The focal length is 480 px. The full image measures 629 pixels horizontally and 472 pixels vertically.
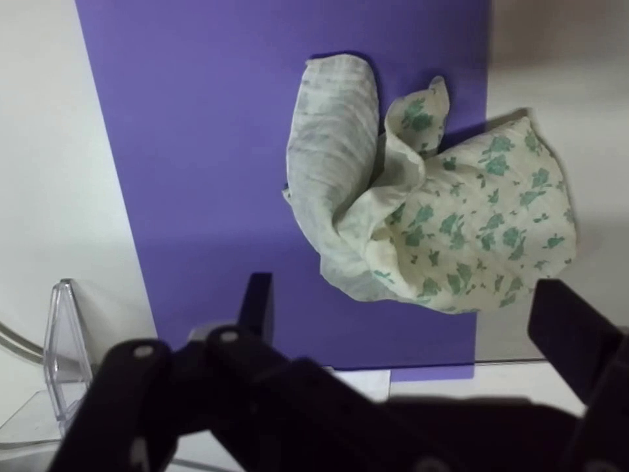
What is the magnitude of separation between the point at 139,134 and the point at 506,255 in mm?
265

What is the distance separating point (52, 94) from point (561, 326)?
0.336 meters

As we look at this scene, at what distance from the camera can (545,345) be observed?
15.2 centimetres

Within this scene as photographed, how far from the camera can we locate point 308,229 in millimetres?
305

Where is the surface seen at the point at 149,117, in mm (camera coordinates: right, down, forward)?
(-113, -81, 330)

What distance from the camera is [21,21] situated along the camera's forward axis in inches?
12.27

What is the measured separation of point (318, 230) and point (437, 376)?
191mm

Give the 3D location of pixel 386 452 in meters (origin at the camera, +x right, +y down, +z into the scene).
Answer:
(0.011, 0.032, 0.072)

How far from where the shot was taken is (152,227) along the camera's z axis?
36.1 cm

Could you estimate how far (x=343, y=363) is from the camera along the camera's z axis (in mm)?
396

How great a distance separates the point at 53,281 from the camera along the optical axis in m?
0.384

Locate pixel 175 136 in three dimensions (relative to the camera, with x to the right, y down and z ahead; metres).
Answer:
(-0.096, -0.069, 0.333)

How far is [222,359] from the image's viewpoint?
0.350ft

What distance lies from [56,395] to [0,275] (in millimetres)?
107

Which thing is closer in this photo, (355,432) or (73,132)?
(355,432)

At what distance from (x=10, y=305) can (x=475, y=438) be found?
0.417 meters

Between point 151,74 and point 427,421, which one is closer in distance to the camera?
point 427,421

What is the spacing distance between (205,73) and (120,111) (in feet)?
0.215

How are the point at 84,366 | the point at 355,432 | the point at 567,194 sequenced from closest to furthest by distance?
the point at 355,432 < the point at 567,194 < the point at 84,366

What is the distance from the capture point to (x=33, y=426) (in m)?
0.431

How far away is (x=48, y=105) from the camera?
33.1 cm

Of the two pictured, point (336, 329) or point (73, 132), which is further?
point (336, 329)

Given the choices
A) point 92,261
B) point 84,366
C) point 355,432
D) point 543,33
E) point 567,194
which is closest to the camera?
point 355,432
